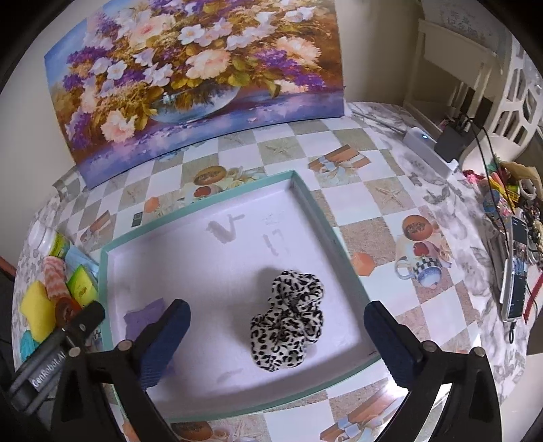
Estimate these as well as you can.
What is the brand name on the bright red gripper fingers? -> The gripper fingers are black, not red.
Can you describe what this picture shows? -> A black gripper hovers over a shallow tray on a table with a patterned cover, with assorted items to the left, a floral picture behind, and cables and a white chair to the right.
The leopard scrunchie near (x=288, y=328) vs the worktop near (x=384, y=194): is the first one farther from the camera? -> no
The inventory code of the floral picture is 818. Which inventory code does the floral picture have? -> The floral picture has inventory code 818.
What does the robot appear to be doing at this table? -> It seems to be handling small items, with its open gripper over a tray holding a patterned scrunchie and a purple item.
